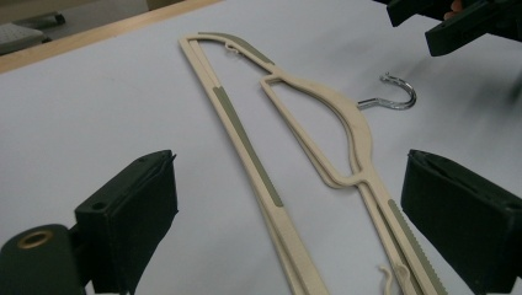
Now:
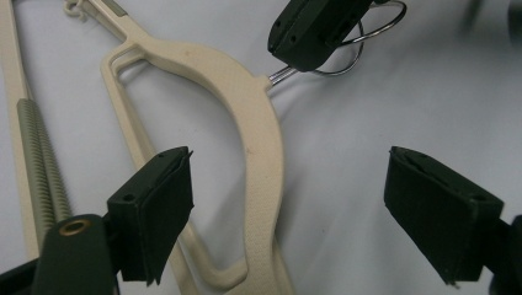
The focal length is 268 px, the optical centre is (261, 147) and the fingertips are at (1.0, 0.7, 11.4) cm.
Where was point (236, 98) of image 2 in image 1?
[345, 105]
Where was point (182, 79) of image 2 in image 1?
[306, 94]
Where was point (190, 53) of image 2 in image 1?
[313, 85]
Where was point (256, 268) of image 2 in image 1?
[365, 168]
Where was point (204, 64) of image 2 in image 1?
[322, 91]
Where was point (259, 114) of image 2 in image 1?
[358, 116]
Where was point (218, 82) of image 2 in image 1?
[332, 100]
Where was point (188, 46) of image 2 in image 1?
[311, 82]
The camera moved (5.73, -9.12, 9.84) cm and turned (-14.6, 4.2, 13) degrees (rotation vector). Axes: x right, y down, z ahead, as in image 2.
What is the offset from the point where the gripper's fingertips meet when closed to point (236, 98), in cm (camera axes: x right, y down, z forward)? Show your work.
In image 1: (345, 105)
Lens distortion: small
Without the rotation = (345, 105) rotated by (14.6, -4.2, -13) degrees = (310, 15)
Parallax in y = 15 - 98 = -83 px
Pixels from centre = 15 - 147 = -132 px
Depth = (focal length * move down - pixels from centre * move ahead) / parallax = (268 * (-9.12) - (-132) * 9.84) / (-83) = (-2444.16 - (-1298.88)) / (-83) = -1145.28 / (-83) = 13.8 cm
Right of the camera = (x - centre x) * depth / focal length = (236 - 261) * 13.8 / 268 = -1.3 cm
Down from the camera = (y - centre y) * depth / focal length = (98 - 147) * 13.8 / 268 = -2.5 cm
From the fingertips = (right, down, depth) - fingertips = (-1.3, -2.5, 13.8) - (1.0, 0.7, 11.4) = (-2.3, -3.2, 2.4) cm
Between the fingers? no
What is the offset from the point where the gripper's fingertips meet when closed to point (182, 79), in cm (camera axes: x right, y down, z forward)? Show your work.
In image 1: (306, 94)
Lens distortion: small
Without the rotation = (306, 94) rotated by (14.6, -4.2, -13) degrees = (267, 11)
Parallax in x = 267 - 182 = 85 px
Pixels from centre = 267 - 261 = 6 px
Depth = (focal length * move right - pixels from centre * move ahead) / parallax = (268 * 5.73 - 6 * 9.84) / 85 = (1535.64 - 59.04) / 85 = 1476.6 / 85 = 17.4 cm
Right of the camera = (x - centre x) * depth / focal length = (182 - 261) * 17.4 / 268 = -5.1 cm
Down from the camera = (y - centre y) * depth / focal length = (79 - 147) * 17.4 / 268 = -4.4 cm
From the fingertips = (right, down, depth) - fingertips = (-5.1, -4.4, 17.4) - (1.0, 0.7, 11.4) = (-6.1, -5.1, 6.0) cm
Between the fingers? no
